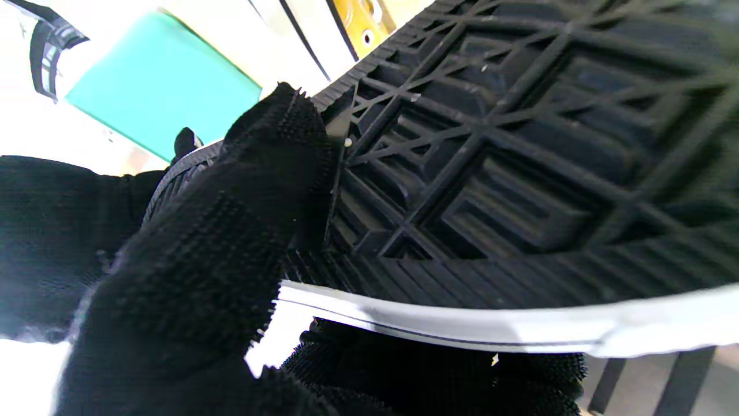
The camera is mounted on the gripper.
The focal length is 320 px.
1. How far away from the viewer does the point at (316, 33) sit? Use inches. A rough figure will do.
6 inches
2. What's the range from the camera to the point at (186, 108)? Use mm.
365 millimeters
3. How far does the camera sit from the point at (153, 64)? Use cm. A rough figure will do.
36 centimeters
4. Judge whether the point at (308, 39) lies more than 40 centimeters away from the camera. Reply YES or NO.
NO
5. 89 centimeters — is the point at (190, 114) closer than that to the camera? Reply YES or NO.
YES
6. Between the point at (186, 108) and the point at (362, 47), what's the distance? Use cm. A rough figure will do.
28 centimeters
